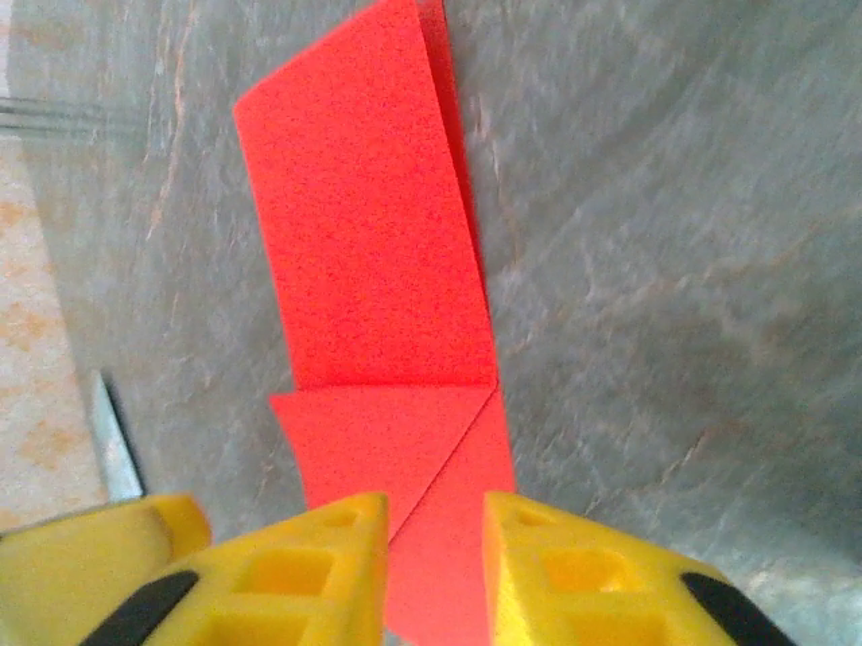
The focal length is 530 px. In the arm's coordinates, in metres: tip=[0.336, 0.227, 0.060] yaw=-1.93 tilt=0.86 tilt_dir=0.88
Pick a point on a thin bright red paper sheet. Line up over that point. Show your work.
Thin bright red paper sheet: pixel (352, 137)
Spot straight below the gripper: (574, 445)
Offset right in the picture ≈ -0.074 m
Offset up in the picture ≈ 0.074 m
Picture right, in the arm's axes = (cos(yaw), sin(yaw)) = (cos(-1.93), sin(-1.93)) = (-0.352, -0.936)
Picture up, in the arm's axes = (-sin(yaw), cos(yaw)) = (0.936, -0.352)
Move = offset right × picture right + offset up × picture up = -0.074 × (-0.352, -0.936) + 0.074 × (0.936, -0.352) = (0.095, 0.043) m
Goal = tip + move = (0.336, 0.227) + (0.095, 0.043) = (0.431, 0.270) m
Distance to move = √(0.095² + 0.043²) = 0.104 m
Lined up to begin with (within 0.02 m)? 0.104 ≥ 0.02, so no
